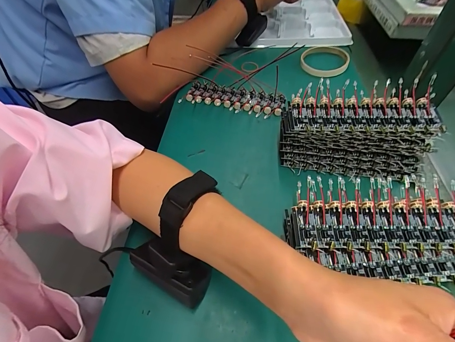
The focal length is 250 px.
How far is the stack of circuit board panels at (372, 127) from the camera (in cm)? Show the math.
Opposite edges: (280, 134), (445, 128)
Real size ≈ 19.9 cm
Apparent size = √((445 − 280)² + (134 − 128)²) = 165 px
Distance from the camera = focal length × real size / apparent size = 250 × 19.9 / 165 = 30.2 cm
